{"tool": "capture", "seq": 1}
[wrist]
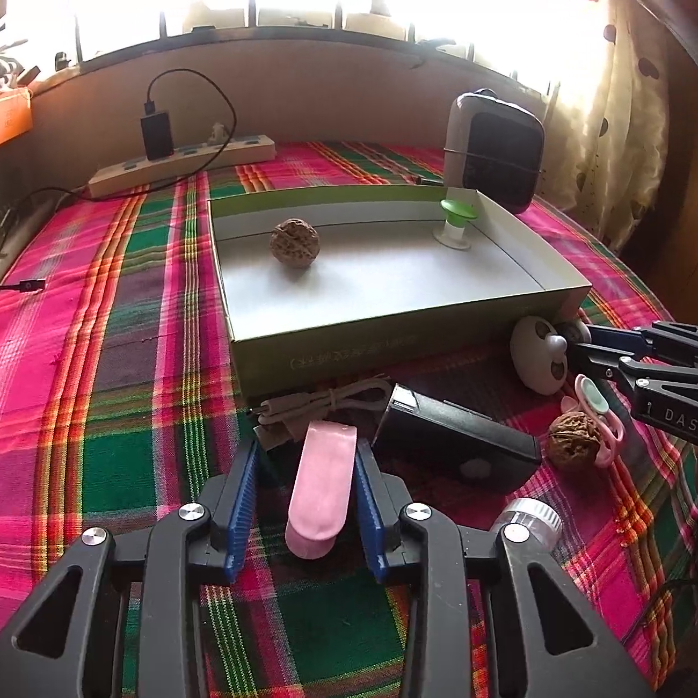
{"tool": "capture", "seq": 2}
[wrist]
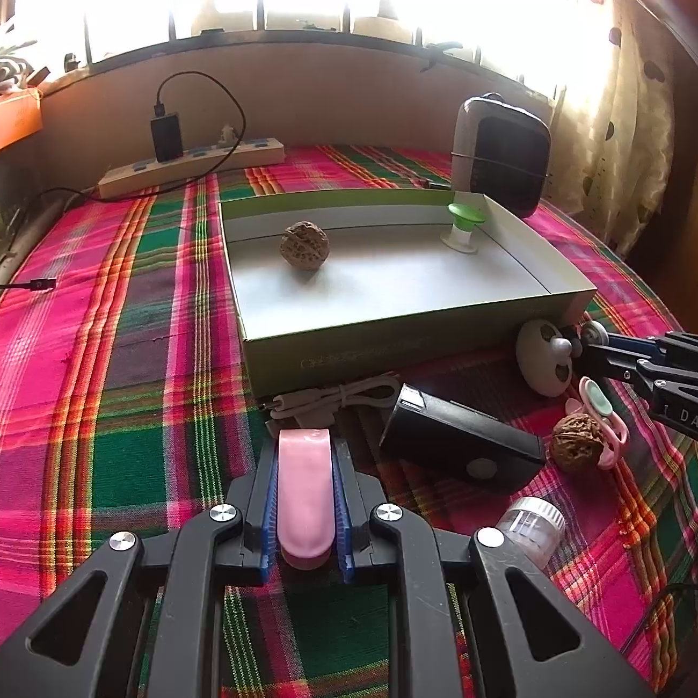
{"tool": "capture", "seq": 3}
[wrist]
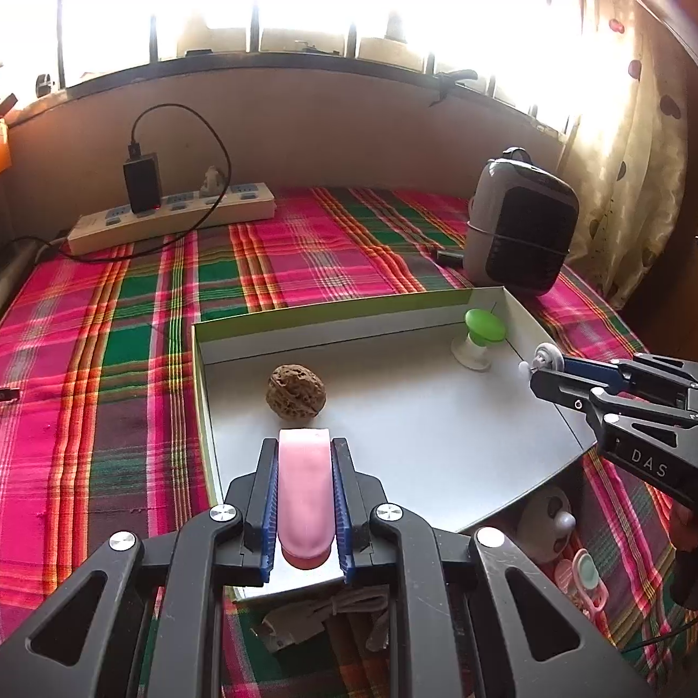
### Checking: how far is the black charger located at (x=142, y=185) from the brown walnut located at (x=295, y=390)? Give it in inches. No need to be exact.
They're about 13 inches apart.

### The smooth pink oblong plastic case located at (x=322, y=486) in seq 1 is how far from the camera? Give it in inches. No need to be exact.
Estimated at 4 inches.

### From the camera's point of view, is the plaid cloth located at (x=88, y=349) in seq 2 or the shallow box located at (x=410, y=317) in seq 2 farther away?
The plaid cloth is the farther one.

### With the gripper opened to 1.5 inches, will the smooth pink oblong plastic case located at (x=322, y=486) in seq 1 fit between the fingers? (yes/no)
Yes

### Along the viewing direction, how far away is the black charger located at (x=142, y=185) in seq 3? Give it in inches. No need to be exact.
12 inches.

